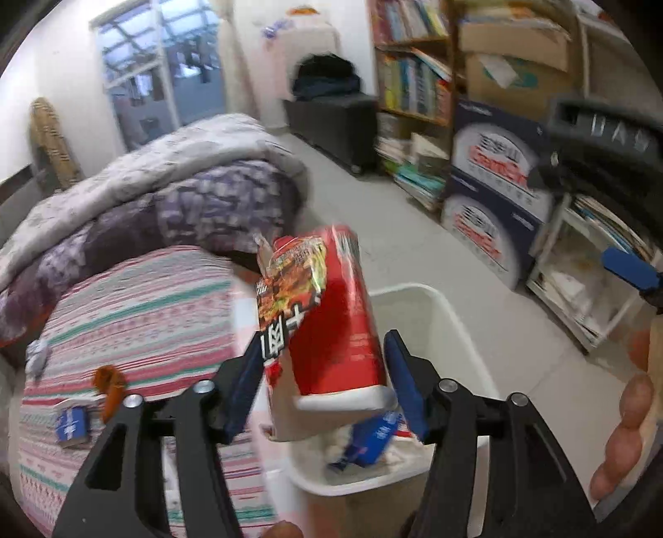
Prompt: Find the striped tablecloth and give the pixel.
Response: [137, 298]

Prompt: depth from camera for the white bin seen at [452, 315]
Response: Approx. 283 mm

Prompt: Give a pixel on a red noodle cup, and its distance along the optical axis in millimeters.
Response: [332, 319], 98 mm

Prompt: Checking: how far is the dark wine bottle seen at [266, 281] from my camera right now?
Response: Dark wine bottle not found

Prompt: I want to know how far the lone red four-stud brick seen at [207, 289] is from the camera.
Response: No lone red four-stud brick in view

